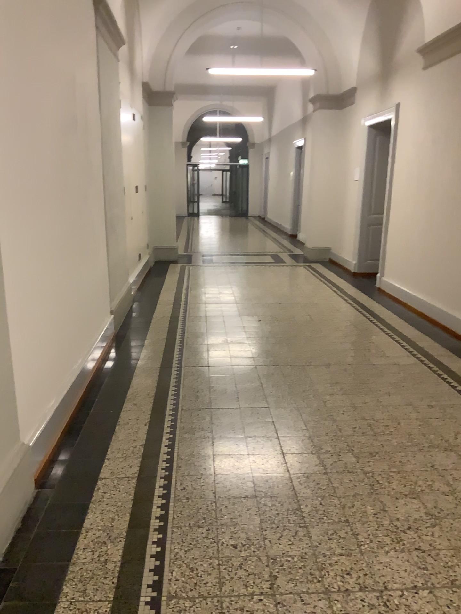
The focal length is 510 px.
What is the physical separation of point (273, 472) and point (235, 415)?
715 millimetres

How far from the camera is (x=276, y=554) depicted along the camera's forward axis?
2.12m

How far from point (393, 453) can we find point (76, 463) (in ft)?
5.81

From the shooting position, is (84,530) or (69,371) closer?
(84,530)

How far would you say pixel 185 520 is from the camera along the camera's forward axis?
2307 millimetres

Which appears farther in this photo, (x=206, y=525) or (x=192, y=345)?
(x=192, y=345)

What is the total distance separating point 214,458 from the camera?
9.30 feet

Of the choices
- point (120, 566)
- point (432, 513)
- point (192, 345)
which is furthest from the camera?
point (192, 345)

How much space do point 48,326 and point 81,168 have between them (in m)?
1.42

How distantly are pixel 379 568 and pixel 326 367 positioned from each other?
88.2 inches

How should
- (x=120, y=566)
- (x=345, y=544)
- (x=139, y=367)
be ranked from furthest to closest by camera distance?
(x=139, y=367) → (x=345, y=544) → (x=120, y=566)

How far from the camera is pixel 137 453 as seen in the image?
2.87m

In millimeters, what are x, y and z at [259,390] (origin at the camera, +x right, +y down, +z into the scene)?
(220, 670, 3752)

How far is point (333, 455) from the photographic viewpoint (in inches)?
113

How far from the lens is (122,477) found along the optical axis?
2.63 meters

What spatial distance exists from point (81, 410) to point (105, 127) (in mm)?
2753

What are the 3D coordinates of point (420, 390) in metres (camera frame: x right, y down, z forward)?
(1.41, 0.67, 3.75)

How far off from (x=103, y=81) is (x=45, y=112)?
6.56 ft

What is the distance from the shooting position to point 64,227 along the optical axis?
129 inches

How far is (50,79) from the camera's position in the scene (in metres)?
2.93

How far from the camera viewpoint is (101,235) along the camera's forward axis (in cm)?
453

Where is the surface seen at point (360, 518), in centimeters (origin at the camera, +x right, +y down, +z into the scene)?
(60, 101, 235)
